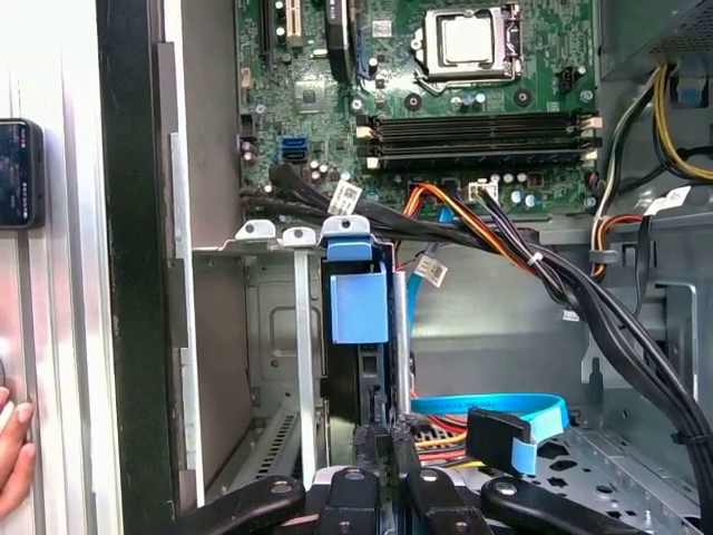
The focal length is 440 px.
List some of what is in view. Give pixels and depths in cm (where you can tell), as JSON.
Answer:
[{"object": "disk", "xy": [359, 304], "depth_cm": 16.6}, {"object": "blue flat cable", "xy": [490, 407]}]

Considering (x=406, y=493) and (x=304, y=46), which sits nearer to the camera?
(x=406, y=493)

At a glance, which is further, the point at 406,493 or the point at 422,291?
the point at 422,291

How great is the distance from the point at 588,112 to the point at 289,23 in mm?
206

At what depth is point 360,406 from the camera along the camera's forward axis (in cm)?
17.3

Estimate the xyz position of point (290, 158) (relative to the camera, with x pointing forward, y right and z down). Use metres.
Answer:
(0.300, -0.045, -0.077)

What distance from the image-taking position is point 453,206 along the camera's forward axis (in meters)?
0.26

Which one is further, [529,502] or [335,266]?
[335,266]

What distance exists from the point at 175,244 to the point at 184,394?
0.05m

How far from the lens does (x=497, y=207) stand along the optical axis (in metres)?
0.26

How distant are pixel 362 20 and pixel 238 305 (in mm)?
213

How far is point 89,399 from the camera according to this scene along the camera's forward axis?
1.088ft

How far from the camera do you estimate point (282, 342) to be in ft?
1.05

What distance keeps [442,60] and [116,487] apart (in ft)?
1.29

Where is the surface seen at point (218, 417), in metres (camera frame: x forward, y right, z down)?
(0.237, -0.074, 0.078)

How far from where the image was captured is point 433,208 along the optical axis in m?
0.28

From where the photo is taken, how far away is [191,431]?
0.16 m

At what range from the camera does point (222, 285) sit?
0.26m
